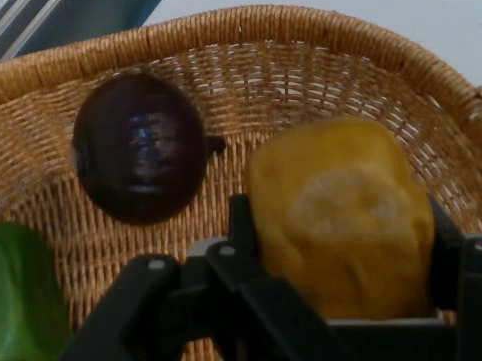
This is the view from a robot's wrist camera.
[request] Poking the yellow pepper seen at (343, 215) so it drifts toward the dark purple onion: right or left side, as the camera sees it?
[reply] right
[request] Scanning the photo bottom row first and moving up, which gets encountered later, the yellow pepper seen at (343, 215) or the dark purple onion?
[reply] the dark purple onion
[request] With a horizontal ruler's zero at the left edge of the photo, which has the smaller reading, the dark purple onion or the yellow pepper seen at (343, 215)?
[reply] the dark purple onion
